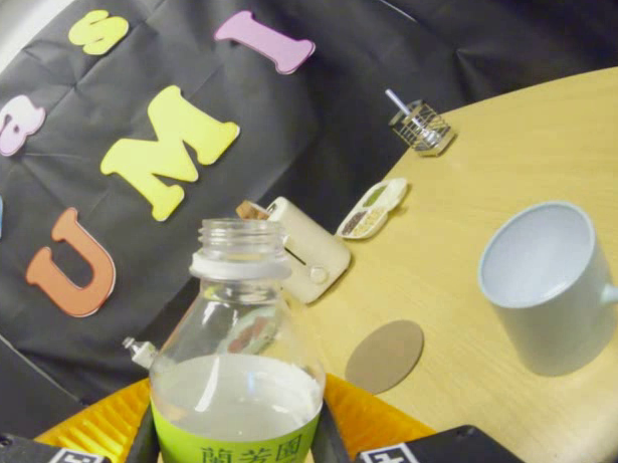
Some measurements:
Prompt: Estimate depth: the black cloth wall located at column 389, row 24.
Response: 0.766 metres.

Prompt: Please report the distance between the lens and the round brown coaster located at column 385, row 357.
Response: 0.321 metres.

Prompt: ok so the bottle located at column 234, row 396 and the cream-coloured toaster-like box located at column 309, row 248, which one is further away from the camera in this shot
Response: The cream-coloured toaster-like box.

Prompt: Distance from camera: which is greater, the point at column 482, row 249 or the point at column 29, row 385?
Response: The point at column 29, row 385.

